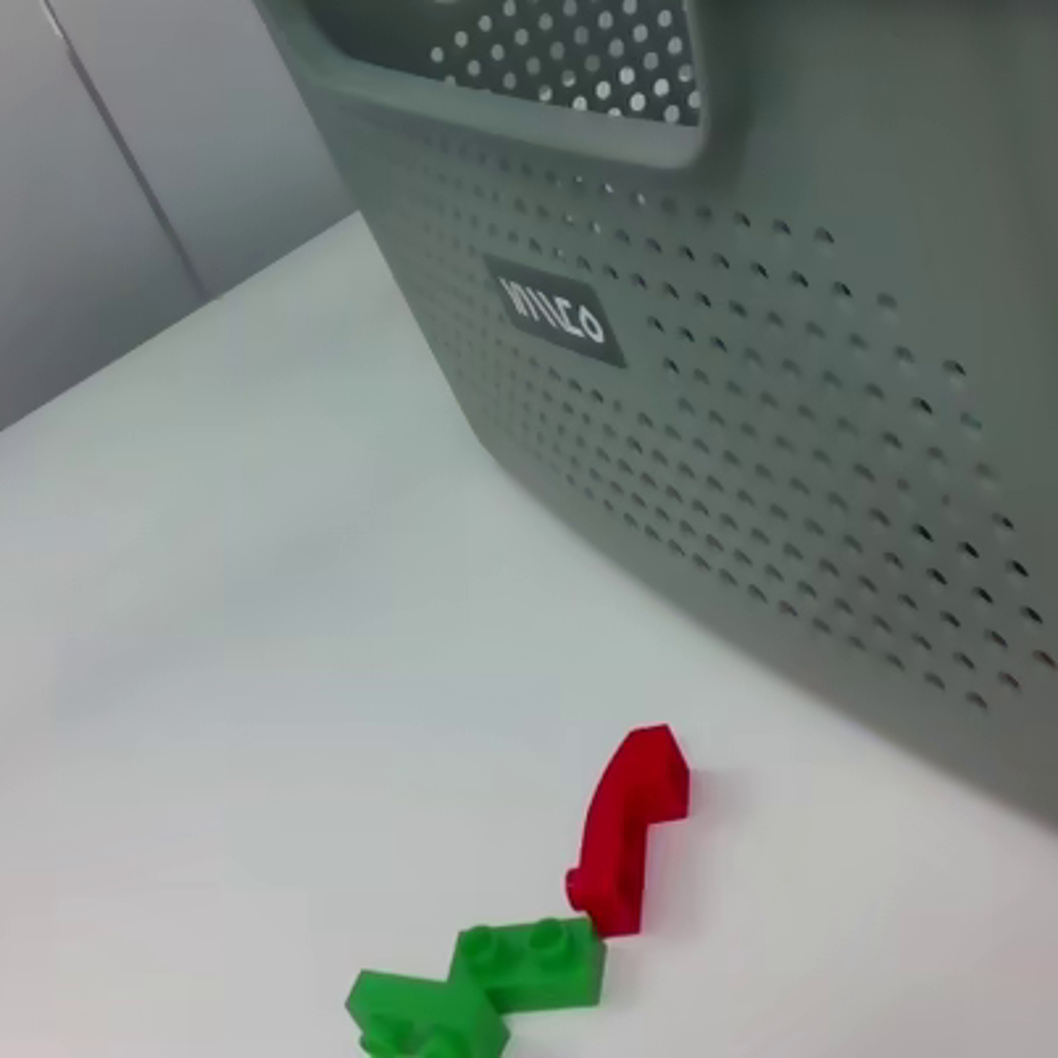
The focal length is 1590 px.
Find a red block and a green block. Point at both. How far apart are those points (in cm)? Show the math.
Red block: at (625, 827), depth ≈ 35.8 cm
Green block: at (475, 969), depth ≈ 34.5 cm
Offset in the image plane ≈ 4.4 cm
Depth offset = 35.8 - 34.5 = 1.3 cm
Distance = √(offset in the image plane² + depth offset²) = √(4.4² + 1.3²) = 4.6 cm
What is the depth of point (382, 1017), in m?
0.337
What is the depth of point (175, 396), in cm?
69.4
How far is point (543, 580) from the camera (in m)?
0.467
